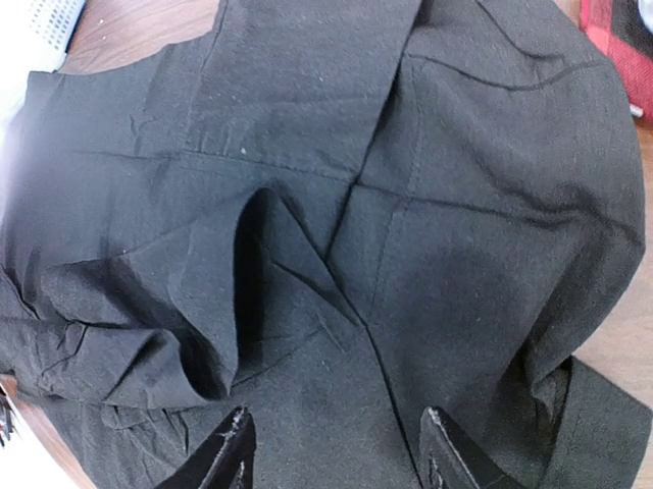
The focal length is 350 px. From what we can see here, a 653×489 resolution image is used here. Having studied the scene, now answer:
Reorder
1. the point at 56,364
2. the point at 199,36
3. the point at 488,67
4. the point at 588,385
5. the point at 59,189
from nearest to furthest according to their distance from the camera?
the point at 588,385 → the point at 488,67 → the point at 56,364 → the point at 199,36 → the point at 59,189

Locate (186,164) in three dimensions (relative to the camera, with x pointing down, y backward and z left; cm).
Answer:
(-4.2, -17.3, 7.9)

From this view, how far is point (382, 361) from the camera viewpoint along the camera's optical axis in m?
0.129

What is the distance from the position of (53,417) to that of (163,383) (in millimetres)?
228

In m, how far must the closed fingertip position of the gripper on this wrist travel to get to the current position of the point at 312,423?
0.051

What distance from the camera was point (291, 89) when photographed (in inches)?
5.97

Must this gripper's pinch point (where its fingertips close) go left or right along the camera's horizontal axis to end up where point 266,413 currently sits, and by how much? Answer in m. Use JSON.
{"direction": "left", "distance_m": 0.032}

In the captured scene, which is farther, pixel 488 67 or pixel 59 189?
pixel 59 189

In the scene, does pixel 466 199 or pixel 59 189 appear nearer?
pixel 466 199

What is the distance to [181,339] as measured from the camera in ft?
0.504

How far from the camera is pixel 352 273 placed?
0.140 meters

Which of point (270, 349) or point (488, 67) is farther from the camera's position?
point (270, 349)

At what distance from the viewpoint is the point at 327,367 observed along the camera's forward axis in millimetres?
138

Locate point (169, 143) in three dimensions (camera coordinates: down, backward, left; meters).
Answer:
(-0.062, -0.193, 0.100)

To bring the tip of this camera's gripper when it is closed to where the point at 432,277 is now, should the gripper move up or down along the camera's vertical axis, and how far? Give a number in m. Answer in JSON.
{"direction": "up", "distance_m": 0.042}

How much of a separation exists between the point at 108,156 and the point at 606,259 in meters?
0.302

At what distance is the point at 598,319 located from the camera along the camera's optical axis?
8.5 centimetres

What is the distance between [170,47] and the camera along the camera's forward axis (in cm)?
21.2

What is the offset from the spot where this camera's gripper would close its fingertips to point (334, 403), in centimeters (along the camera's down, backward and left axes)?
(1.3, -4.1, 0.1)

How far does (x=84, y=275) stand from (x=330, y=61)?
0.190 m

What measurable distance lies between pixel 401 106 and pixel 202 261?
10.8 cm

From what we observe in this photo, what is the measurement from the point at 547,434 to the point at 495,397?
0.024m

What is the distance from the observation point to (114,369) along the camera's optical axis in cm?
14.9

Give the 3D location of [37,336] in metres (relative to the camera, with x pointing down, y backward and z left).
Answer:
(0.065, -0.173, 0.204)

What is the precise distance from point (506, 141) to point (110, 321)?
212 millimetres

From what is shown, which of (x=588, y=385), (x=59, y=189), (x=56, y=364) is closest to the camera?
(x=588, y=385)

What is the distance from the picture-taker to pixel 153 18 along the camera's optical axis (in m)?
0.247
